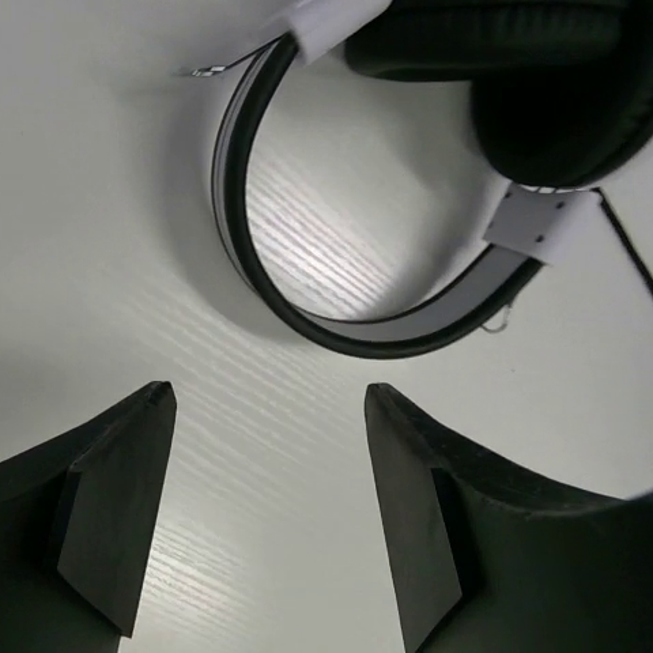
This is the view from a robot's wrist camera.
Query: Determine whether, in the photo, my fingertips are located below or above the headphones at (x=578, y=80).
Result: Below.
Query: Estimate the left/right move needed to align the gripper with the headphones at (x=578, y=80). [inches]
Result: Right: 4.5 in.
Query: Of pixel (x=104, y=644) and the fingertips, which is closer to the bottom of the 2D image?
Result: Pixel (x=104, y=644).
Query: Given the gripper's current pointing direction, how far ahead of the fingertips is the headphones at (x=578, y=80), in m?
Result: 0.113 m.
